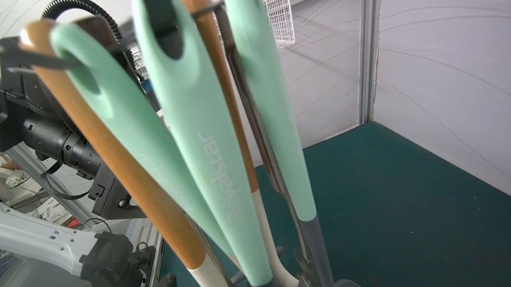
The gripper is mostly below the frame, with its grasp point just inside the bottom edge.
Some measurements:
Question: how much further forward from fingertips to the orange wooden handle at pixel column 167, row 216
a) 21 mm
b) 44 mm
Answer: a

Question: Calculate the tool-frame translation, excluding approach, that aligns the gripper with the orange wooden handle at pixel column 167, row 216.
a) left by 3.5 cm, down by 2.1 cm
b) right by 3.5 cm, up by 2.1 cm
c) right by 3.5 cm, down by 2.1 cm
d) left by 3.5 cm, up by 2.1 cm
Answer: d

